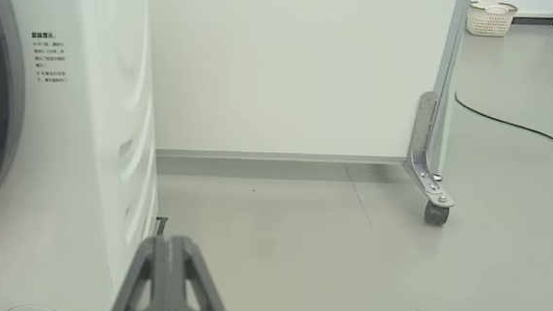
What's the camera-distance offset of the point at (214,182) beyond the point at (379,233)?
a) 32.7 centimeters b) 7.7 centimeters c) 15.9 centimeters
c)
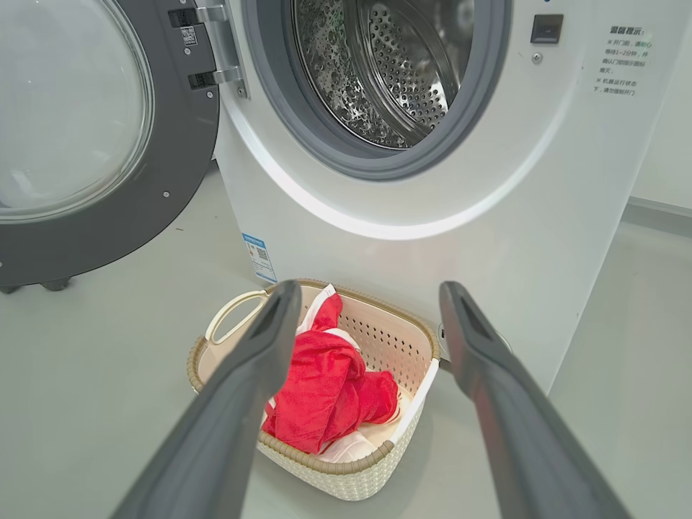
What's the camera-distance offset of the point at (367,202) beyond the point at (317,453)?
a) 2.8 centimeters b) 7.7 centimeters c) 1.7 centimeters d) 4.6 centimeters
b)
